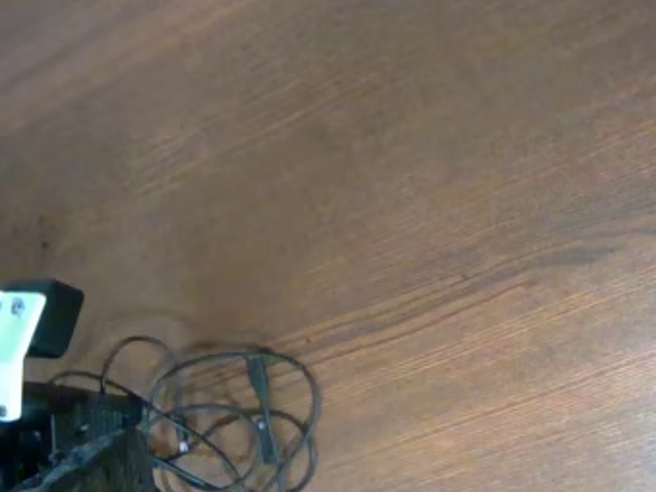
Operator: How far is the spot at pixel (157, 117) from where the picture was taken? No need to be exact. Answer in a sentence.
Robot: That's 51 centimetres.
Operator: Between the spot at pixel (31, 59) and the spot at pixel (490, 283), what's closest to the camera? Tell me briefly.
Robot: The spot at pixel (490, 283), it seems.
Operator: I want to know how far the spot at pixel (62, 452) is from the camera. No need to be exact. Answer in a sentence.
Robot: I'd say 36 centimetres.
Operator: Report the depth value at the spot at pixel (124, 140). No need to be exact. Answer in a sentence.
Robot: I'd say 52 centimetres.
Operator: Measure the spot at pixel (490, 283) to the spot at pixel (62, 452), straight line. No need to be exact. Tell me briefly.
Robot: Best guess: 27 centimetres.
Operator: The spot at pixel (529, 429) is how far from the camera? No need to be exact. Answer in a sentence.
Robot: It's 42 centimetres away.
